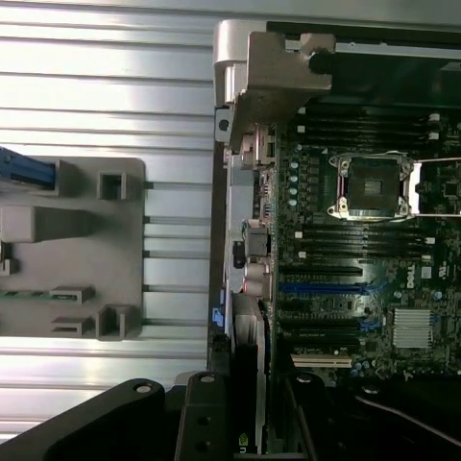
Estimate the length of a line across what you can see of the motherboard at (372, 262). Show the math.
Actual span ≈ 30.2 cm
Opposite edges: (365, 375), (383, 110)
Span in pixels = √((383 − 365)² + (375 − 110)²) = 266 px
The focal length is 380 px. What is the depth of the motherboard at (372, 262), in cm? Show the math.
Depth = focal length × actual span ÷ span in pixels = 380 × 30.2 ÷ 266 = 43.1 cm
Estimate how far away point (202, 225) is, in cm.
44.3
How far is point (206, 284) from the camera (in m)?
0.446
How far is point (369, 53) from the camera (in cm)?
27.4
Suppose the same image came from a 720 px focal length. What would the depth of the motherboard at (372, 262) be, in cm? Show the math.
Depth = focal length × actual span ÷ span in pixels = 720 × 30.2 ÷ 266 = 81.7 cm
